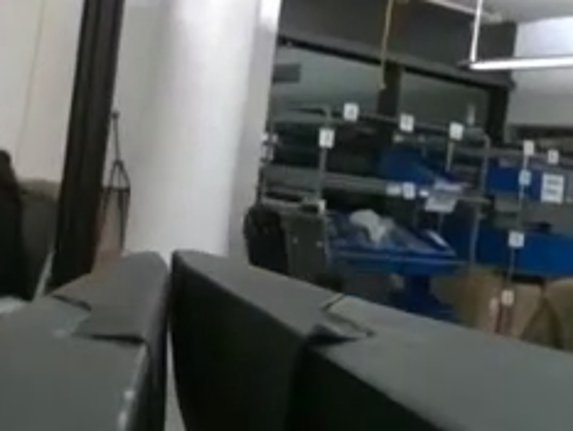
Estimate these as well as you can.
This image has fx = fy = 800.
pixel <227, 341> distance to camera = 8 cm.
pixel <557, 92> distance from viewpoint = 563 cm.
pixel <242, 153> observed depth = 461 cm.
closest between pixel <173, 185> and pixel <483, 153> = Pixel <173, 185>.
Euclidean distance pixel <483, 153> to pixel <288, 163> = 132 cm.
pixel <288, 163> depth value = 510 cm.
Euclidean distance pixel <512, 200> to pixel <242, 153> = 192 cm.
pixel <512, 200> camera depth = 556 cm.
